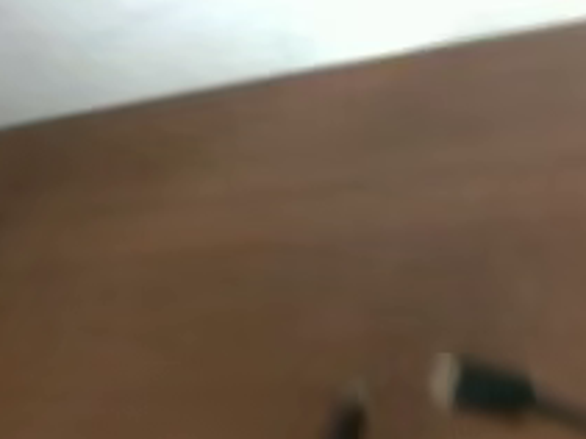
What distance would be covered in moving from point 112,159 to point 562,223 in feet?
1.32

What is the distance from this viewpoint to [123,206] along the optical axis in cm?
73.2

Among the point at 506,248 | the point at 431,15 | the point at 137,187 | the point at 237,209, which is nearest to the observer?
the point at 506,248

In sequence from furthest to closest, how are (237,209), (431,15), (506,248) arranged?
(237,209) → (431,15) → (506,248)

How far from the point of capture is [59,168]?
2.646ft

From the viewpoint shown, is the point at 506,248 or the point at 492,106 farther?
the point at 492,106

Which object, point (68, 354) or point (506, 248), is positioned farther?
point (68, 354)

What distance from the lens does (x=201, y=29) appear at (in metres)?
0.70

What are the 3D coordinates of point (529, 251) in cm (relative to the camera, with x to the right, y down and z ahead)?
(13.7, 1.8, 50.8)

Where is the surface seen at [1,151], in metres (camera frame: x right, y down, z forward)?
(-0.256, -0.058, 0.871)

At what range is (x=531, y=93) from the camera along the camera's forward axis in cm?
57.3

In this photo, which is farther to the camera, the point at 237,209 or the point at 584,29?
the point at 237,209

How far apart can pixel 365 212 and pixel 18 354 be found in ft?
0.95

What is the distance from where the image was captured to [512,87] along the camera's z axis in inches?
23.04

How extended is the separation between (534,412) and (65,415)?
337 mm

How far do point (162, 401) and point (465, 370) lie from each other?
0.21 metres

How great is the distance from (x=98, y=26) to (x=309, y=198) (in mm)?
225

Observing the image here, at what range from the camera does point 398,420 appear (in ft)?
1.62

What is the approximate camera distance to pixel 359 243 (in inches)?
22.88

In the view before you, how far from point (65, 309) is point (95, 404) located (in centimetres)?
9.8

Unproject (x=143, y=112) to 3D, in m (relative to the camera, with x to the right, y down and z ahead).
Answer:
(-0.119, -0.086, 0.787)

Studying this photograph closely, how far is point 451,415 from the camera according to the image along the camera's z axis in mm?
477

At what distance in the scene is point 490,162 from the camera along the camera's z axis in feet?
1.84
